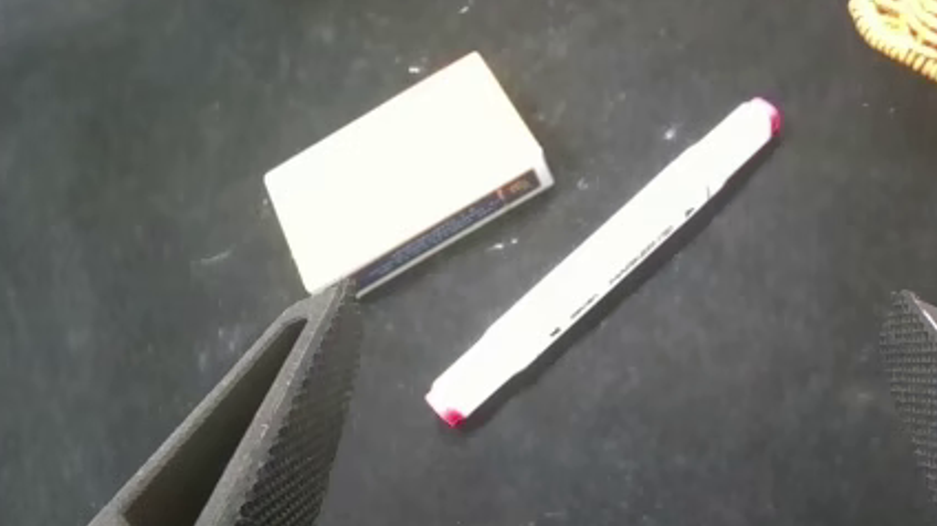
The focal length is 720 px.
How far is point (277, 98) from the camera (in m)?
0.32
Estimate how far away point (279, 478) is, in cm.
9.3
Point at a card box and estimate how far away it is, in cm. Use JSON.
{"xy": [407, 175], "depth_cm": 25.9}
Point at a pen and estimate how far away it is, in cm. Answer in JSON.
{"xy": [606, 264], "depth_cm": 23.2}
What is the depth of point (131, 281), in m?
0.29
